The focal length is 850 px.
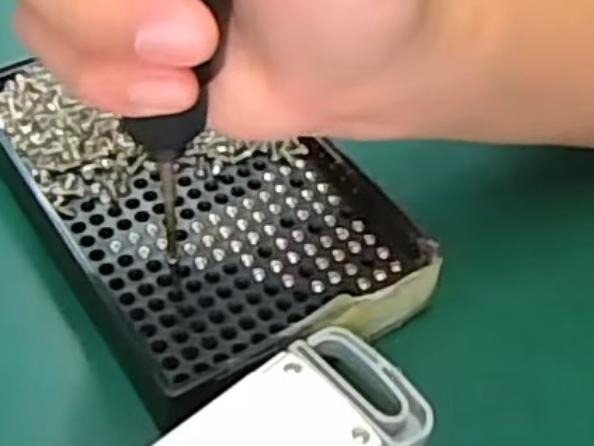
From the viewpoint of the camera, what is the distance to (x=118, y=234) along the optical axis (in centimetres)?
24.8

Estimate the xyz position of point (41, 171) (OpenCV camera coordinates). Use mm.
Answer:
(-79, -16, 259)

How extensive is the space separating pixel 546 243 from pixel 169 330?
0.128 meters

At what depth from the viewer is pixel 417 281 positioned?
23.8 cm

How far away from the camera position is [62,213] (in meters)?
0.251

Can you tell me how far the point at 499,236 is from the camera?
279mm

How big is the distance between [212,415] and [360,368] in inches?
1.67

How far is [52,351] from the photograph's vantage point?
0.233 meters

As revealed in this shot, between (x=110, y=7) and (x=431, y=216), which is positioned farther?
(x=431, y=216)

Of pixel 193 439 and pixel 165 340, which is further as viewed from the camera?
pixel 165 340

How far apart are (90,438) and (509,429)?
0.113 m

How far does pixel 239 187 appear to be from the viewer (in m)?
0.264

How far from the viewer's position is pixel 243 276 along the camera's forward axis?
243 mm

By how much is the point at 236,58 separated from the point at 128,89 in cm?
3.3

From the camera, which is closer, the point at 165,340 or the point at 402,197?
the point at 165,340

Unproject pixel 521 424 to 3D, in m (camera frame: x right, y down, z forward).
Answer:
(0.062, 0.056, 0.239)

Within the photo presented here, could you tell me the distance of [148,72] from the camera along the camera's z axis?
17.3 cm

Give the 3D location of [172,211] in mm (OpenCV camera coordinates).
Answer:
(-38, -4, 256)

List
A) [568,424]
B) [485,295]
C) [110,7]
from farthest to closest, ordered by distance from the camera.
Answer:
[485,295], [568,424], [110,7]

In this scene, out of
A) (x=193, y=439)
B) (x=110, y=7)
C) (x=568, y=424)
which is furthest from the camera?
(x=568, y=424)

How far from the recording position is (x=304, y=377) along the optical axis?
20.4 cm

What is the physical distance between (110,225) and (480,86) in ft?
0.370
